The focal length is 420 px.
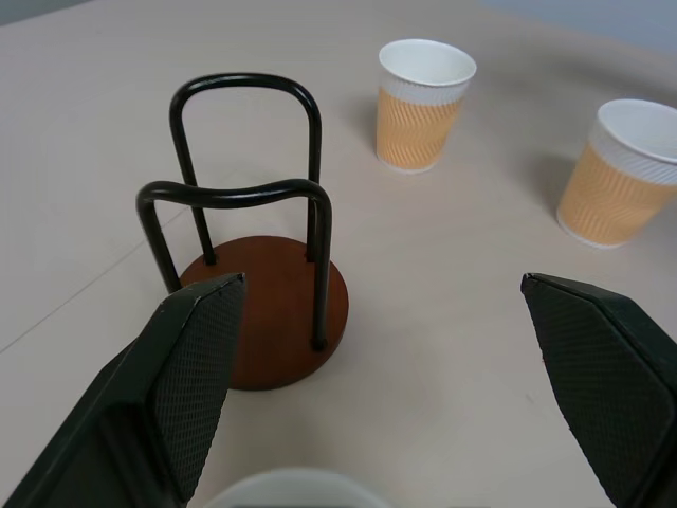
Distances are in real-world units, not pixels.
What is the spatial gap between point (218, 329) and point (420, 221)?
0.827 ft

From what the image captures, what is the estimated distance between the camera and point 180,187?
0.13 meters

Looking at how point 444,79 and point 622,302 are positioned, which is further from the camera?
point 444,79

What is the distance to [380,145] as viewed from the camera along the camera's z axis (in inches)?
13.79

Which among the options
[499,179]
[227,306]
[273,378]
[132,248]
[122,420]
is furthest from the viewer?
[499,179]

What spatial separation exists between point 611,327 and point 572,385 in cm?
1.7

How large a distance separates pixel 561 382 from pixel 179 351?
0.07 meters

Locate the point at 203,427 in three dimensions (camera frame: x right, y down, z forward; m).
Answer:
(-0.025, 0.032, 0.076)

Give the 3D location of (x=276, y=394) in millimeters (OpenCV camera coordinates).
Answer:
(-34, 75, 224)

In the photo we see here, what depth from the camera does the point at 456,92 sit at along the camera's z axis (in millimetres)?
294

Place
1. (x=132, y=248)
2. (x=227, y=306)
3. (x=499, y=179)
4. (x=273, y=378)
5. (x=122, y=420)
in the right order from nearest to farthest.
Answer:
(x=122, y=420)
(x=227, y=306)
(x=273, y=378)
(x=132, y=248)
(x=499, y=179)

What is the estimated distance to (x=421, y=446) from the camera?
8.29 inches

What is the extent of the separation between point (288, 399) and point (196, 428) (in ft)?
0.52

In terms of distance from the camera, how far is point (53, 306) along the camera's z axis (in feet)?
0.84

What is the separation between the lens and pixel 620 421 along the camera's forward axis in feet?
0.22

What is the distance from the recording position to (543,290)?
0.10 meters

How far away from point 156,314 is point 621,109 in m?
0.33

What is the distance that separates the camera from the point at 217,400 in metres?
0.08

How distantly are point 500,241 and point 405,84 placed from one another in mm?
134

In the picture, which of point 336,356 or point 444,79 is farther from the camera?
point 444,79

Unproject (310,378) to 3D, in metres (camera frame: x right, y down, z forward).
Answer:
(-0.016, 0.068, 0.231)

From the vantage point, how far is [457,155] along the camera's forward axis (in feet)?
1.22

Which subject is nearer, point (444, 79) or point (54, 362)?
point (54, 362)
